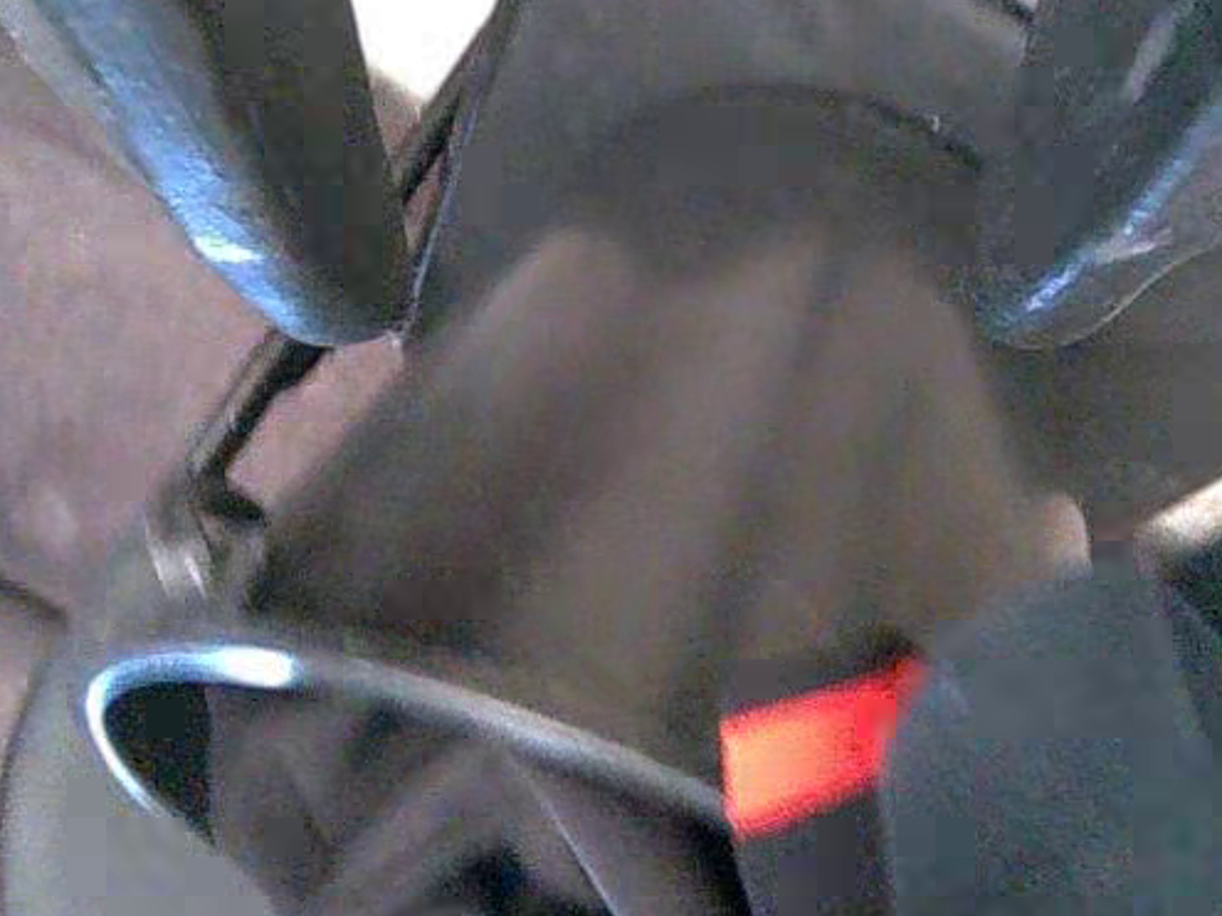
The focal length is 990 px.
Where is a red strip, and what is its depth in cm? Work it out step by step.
Pixel: (803, 754)
Endpoints: (810, 695), (844, 801)
Size in pixels = sqrt((844 - 810)^2 + (801 - 695)^2) = 111 px
True size ≈ 1.3 cm
Depth = focal length * true size / size in pixels = 990 * 1.3 / 111 = 11.6 cm
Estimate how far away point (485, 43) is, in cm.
39.3
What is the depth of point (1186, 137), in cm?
6.6
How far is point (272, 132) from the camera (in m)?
0.069
